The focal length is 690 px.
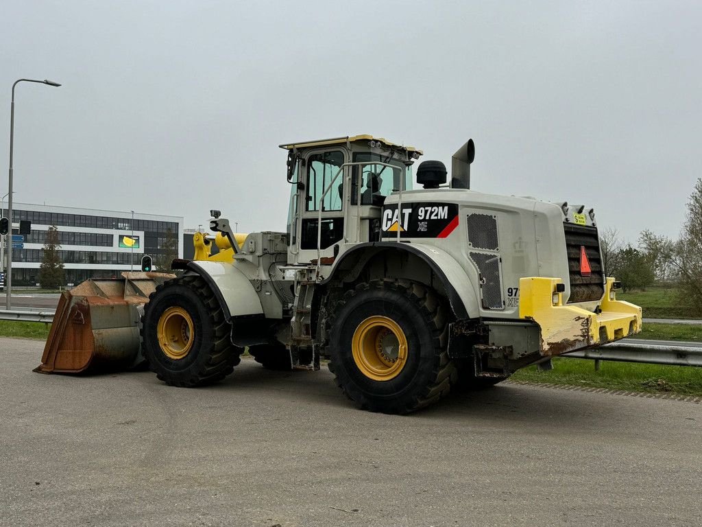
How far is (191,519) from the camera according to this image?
426 cm

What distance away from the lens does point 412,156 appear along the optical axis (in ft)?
30.2

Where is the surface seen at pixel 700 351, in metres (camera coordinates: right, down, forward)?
(4.28, 1.08, 8.40)

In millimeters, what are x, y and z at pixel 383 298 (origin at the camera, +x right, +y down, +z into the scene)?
(344, 366, 7250)

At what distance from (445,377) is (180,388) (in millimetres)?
3733

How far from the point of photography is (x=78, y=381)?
9.40m

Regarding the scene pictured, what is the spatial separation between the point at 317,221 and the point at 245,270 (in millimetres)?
1423

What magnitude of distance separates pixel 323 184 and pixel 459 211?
7.15ft

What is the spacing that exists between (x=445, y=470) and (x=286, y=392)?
381cm

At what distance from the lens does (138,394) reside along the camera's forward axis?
8445 mm

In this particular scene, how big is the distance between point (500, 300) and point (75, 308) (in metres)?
6.07

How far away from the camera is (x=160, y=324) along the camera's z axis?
30.6 ft

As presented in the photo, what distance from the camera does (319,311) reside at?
8.14 m

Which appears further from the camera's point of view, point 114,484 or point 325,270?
point 325,270

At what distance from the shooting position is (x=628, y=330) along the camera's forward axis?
7574 mm

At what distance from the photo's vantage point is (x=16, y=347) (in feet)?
44.2

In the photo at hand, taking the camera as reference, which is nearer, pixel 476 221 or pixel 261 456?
pixel 261 456

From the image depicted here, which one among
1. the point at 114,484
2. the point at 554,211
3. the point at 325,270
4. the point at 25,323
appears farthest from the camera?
the point at 25,323

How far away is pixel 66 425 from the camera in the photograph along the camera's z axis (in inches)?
266

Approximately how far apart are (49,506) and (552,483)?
346cm

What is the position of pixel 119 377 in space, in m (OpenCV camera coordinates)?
(-3.29, 1.62, 9.75)

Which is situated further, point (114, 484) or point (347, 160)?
point (347, 160)

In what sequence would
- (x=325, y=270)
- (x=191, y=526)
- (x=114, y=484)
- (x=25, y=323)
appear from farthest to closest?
(x=25, y=323) → (x=325, y=270) → (x=114, y=484) → (x=191, y=526)
